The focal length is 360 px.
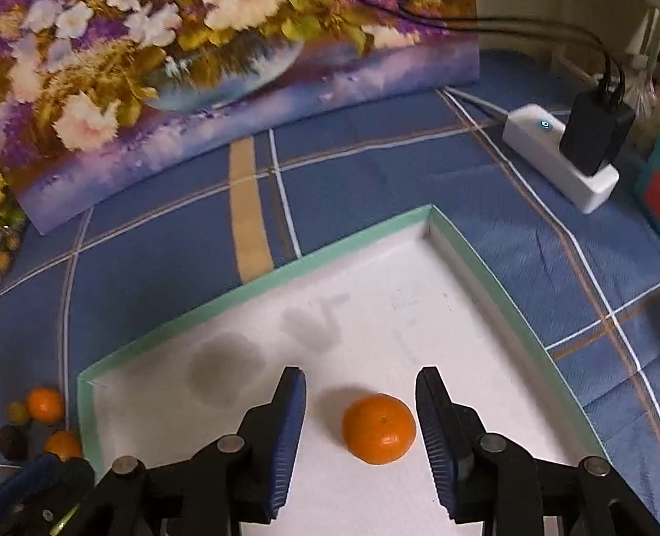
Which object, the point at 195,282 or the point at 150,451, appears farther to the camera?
the point at 195,282

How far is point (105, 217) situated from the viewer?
342 millimetres

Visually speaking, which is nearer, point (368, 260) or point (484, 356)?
point (484, 356)

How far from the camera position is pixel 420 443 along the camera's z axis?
0.596 feet

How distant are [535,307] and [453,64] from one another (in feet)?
0.94

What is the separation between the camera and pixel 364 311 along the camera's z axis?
0.23 metres

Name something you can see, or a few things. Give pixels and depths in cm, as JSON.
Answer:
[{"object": "tangerine", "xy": [378, 428], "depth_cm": 16.4}, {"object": "white power strip", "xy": [558, 161], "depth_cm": 24.9}]

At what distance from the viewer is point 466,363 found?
202 mm

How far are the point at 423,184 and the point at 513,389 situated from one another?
0.17 metres

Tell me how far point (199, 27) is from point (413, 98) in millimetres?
238

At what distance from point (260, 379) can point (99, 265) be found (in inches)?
8.53

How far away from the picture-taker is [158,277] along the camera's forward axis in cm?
27.7

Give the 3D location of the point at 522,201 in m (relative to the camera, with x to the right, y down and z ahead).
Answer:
(0.156, -0.056, 0.259)

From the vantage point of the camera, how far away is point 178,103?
1.036 ft

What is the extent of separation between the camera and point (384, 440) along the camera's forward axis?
162mm

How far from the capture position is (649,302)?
191 millimetres

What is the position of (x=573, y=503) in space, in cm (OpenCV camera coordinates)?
(5.3, 5.2, 5.2)

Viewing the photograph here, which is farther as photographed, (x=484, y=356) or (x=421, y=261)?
(x=421, y=261)
